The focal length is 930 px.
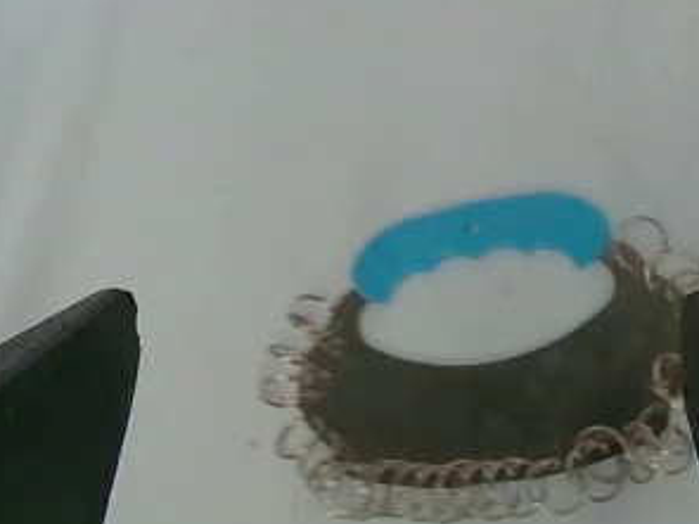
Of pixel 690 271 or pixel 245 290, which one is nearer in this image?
pixel 690 271

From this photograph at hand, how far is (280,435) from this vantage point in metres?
0.418

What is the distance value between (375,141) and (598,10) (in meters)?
0.123

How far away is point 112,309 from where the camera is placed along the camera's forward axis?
14.0 cm

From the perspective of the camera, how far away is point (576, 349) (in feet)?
1.238

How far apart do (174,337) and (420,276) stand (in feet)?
0.416

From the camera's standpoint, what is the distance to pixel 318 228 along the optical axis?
446mm

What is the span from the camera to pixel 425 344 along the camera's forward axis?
405 millimetres

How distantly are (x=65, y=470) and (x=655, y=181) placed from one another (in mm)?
320

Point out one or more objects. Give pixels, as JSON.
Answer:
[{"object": "keyring", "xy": [453, 473]}]

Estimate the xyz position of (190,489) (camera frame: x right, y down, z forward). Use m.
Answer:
(-0.070, 0.101, 0.427)

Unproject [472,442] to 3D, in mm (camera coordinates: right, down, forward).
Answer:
(51, 73, 382)

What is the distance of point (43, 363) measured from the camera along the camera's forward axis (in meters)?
0.115

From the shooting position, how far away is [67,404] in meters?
0.122

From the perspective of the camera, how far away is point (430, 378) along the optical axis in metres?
0.399

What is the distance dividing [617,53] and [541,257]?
103 mm

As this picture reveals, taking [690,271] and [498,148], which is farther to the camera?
[498,148]

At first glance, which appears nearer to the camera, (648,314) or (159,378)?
(648,314)
